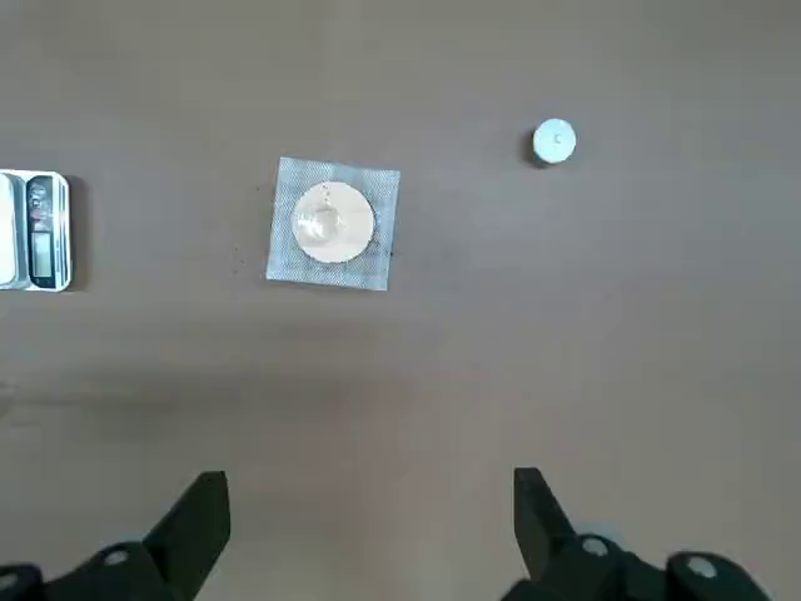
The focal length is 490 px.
Relative to the jaws, the side-to-side position of the white disc seen at (333, 223) is 0.063 m left.
The forward distance from the fingertips along the gripper's pointing direction to the white disc seen at (333, 223) is 0.355 m.
